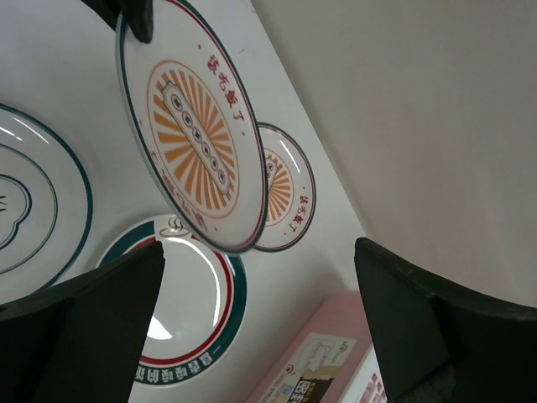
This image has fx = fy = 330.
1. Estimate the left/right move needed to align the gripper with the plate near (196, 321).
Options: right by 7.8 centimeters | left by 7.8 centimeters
left by 7.8 centimeters
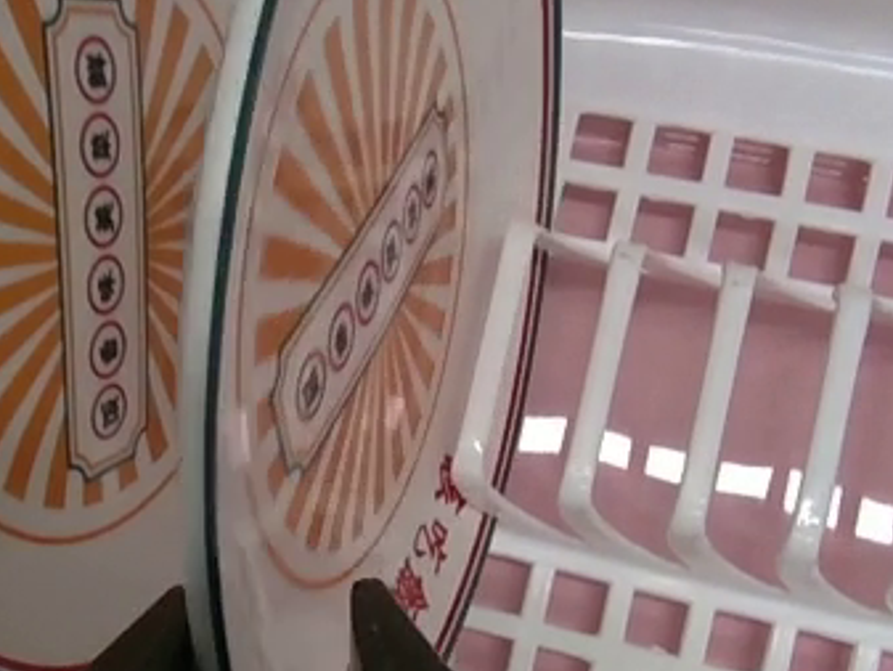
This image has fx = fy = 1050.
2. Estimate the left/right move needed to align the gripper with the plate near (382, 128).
Right by 1.6 centimeters
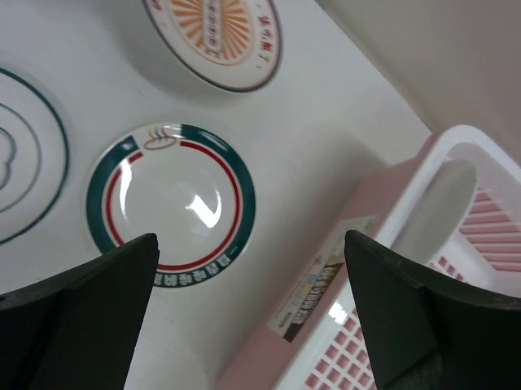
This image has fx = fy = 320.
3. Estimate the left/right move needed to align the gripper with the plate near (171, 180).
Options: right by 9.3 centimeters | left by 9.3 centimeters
left by 9.3 centimeters
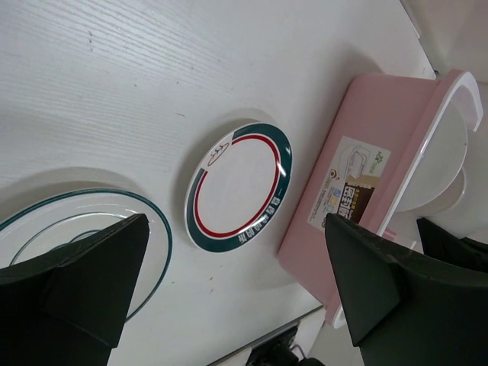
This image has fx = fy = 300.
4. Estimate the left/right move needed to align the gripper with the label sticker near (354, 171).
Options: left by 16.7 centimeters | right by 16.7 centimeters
right by 16.7 centimeters
